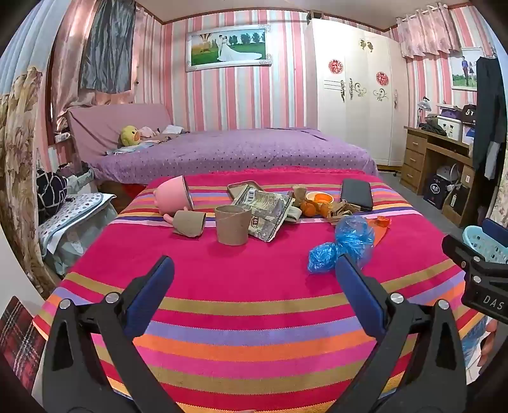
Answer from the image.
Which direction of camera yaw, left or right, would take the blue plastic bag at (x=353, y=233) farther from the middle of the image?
Left
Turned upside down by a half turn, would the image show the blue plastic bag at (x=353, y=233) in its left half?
Yes
